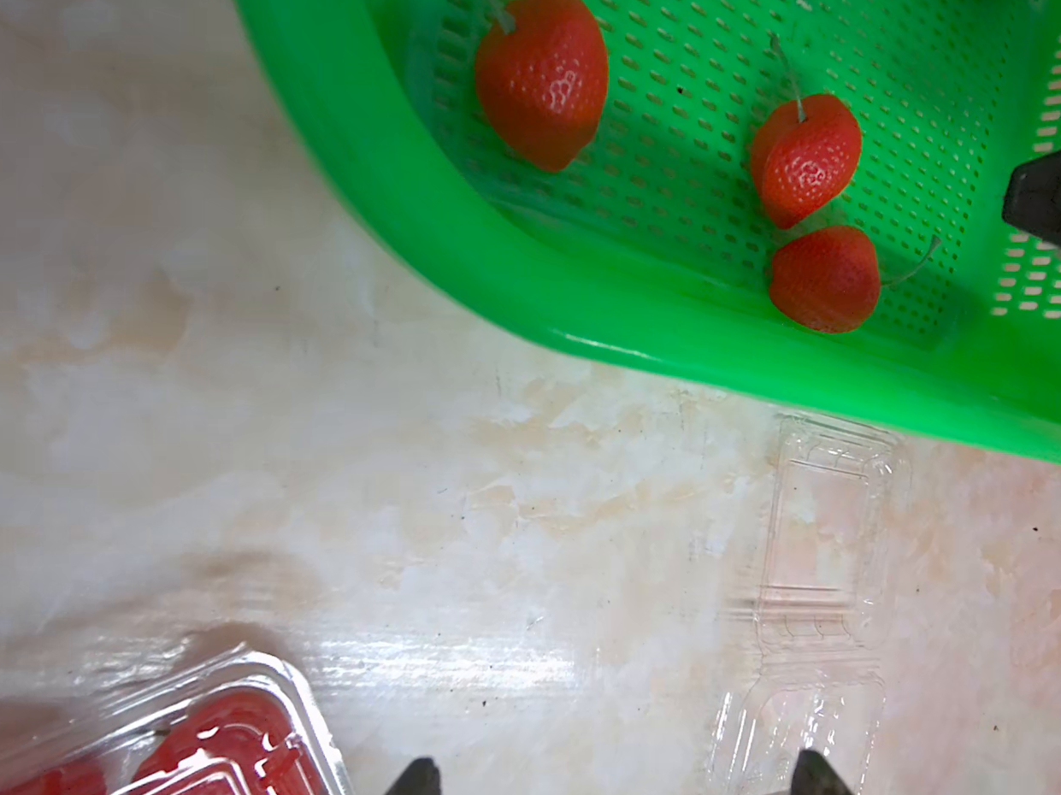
**Find the true width of the strawberry at 541,58.**
Around 1.5 inches.

**In the actual world, the green holey plastic basket at 1025,354 is how far from the strawberry at 541,58?**
Around 10.5 inches.

